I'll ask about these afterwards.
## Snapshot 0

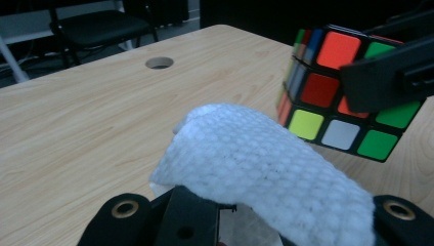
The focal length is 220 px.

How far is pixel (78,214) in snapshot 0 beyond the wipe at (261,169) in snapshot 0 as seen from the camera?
11.0 cm
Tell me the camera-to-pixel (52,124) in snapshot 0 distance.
26.5 cm
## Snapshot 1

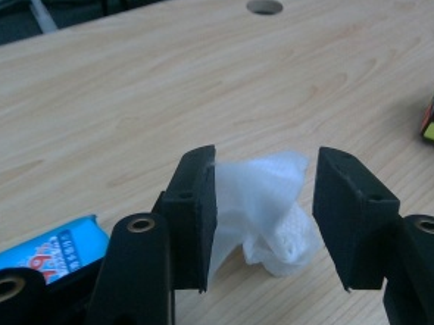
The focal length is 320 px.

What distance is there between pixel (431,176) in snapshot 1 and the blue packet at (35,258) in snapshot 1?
27.2 cm
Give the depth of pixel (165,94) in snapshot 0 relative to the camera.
31.8 cm
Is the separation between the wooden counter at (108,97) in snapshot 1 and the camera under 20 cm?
no
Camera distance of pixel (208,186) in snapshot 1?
9.0 cm
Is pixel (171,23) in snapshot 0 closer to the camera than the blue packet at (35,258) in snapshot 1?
no
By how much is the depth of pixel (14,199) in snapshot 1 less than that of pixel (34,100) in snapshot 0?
5.9 cm
